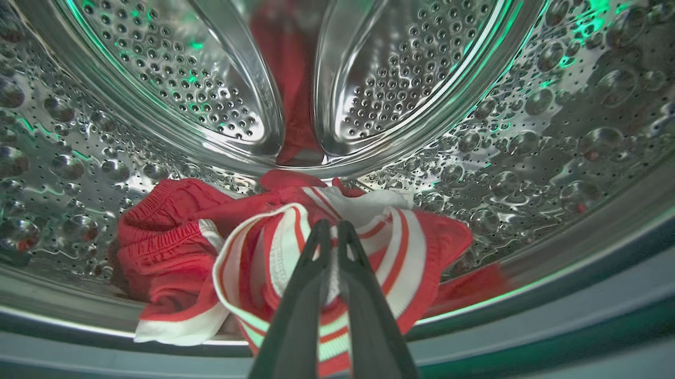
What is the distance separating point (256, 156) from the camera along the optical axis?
1.070ft

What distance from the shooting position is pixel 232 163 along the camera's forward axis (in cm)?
31.9

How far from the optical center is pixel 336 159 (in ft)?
1.11

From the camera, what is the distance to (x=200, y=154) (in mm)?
306
